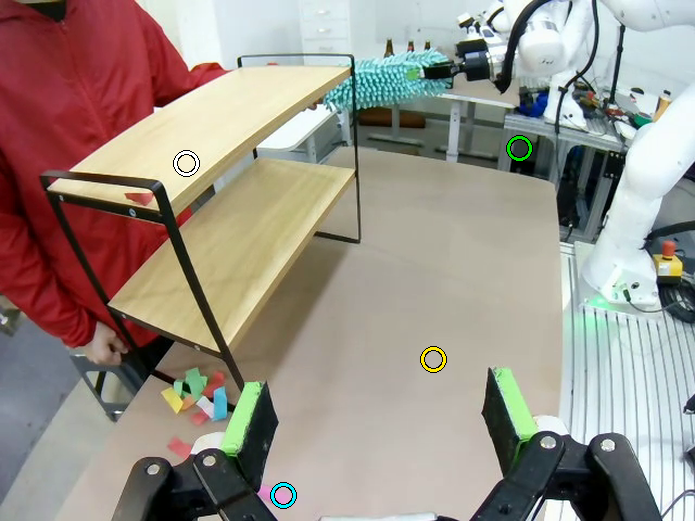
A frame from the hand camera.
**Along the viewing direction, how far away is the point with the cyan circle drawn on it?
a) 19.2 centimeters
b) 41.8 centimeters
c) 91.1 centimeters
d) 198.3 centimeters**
b

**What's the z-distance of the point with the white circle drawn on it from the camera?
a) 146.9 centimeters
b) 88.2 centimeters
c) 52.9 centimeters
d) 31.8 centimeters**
d

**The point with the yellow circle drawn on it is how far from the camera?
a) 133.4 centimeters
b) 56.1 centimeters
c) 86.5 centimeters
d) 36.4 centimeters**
b

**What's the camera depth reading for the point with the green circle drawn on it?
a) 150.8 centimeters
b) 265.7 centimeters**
b

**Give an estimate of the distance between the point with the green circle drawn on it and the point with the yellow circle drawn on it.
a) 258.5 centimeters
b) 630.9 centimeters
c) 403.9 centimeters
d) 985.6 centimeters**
a

